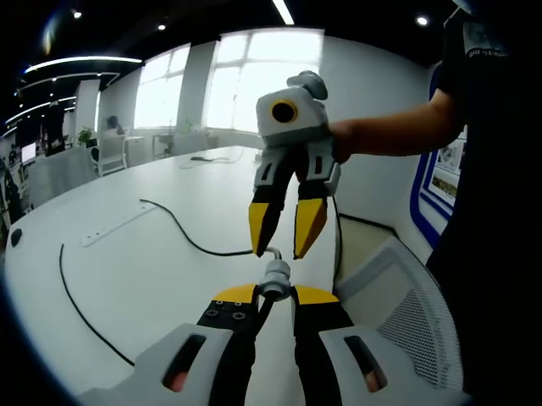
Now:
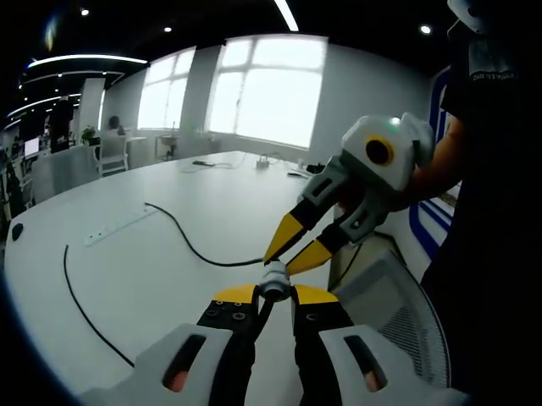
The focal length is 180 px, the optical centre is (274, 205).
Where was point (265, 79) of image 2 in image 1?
[261, 73]
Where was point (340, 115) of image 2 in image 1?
[338, 107]
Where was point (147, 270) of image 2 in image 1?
[145, 266]
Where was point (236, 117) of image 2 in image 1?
[233, 113]
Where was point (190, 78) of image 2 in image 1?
[185, 75]
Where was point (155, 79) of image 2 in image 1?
[150, 77]
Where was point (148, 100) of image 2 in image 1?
[144, 99]
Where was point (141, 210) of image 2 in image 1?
[138, 207]
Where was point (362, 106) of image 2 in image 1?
[359, 98]
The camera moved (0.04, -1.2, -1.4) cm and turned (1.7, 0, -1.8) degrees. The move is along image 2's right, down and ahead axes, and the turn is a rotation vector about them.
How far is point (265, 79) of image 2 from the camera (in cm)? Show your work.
In image 1: (261, 73)
Lens distortion: too large to triangulate
Estimated depth ≈ 227.7 cm
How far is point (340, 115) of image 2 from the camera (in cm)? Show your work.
In image 1: (338, 107)
Lens distortion: too large to triangulate
Estimated depth ≈ 206.6 cm
